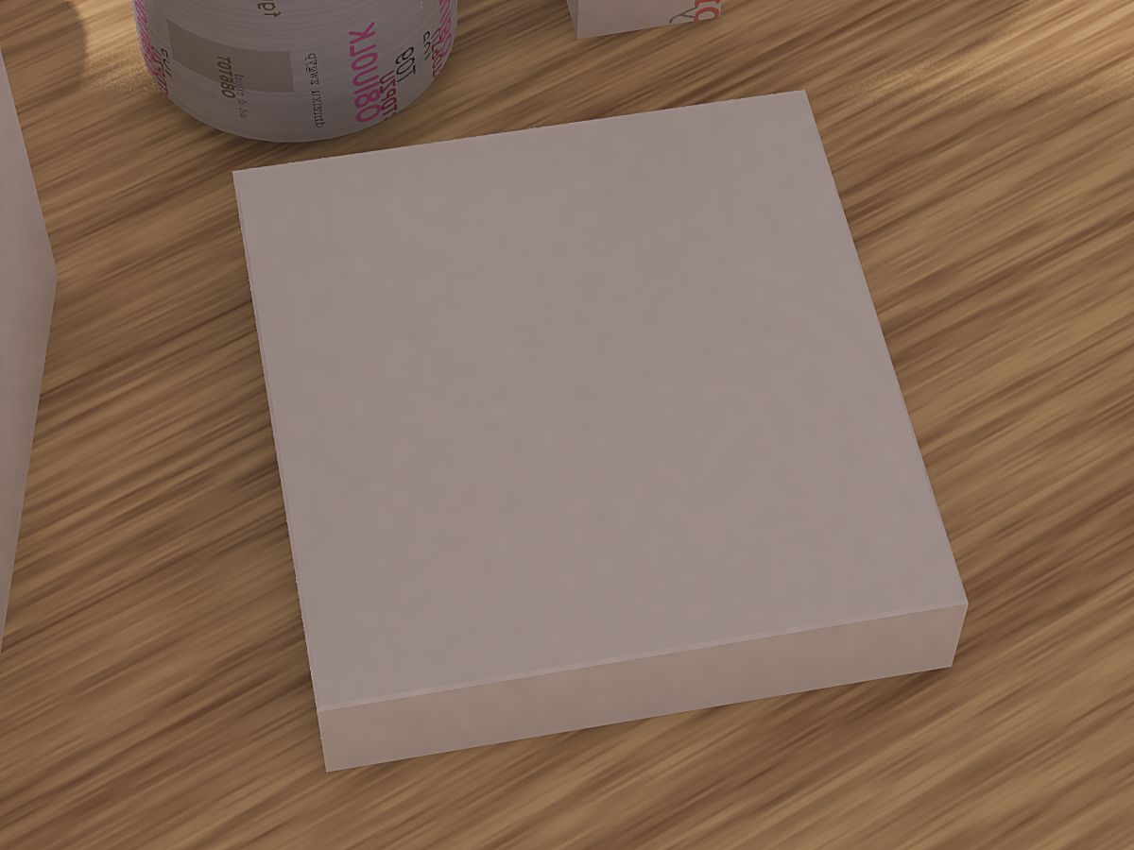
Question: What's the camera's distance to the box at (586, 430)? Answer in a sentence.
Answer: That's 550 mm.

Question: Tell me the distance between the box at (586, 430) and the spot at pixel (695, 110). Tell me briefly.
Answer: Estimated: 91 mm.

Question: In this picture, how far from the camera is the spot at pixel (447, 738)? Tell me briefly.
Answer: Approximately 533 mm.

